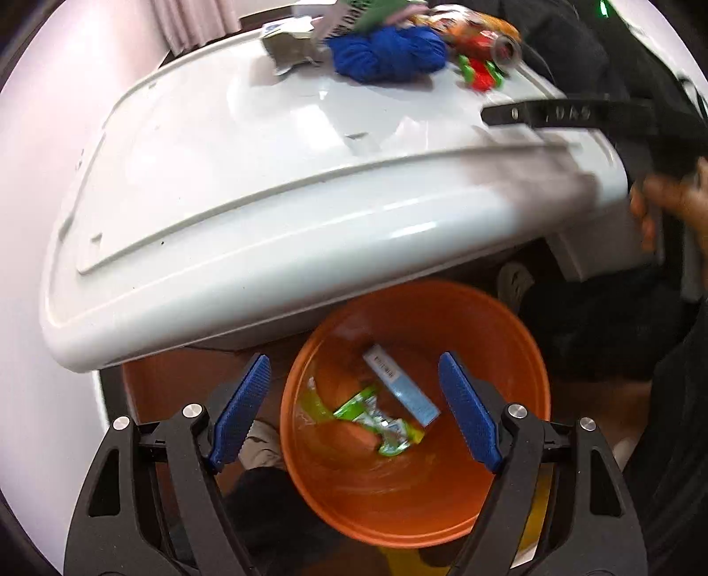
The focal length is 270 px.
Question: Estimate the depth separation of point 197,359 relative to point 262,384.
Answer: 40.4cm

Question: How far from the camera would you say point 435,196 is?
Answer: 15.9cm

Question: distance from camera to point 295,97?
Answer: 20.2cm

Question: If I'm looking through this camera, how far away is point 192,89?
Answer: 22.7cm

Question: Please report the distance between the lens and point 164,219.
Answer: 15.5cm

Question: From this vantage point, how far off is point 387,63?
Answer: 19.8cm

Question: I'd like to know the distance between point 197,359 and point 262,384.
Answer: 52.0cm

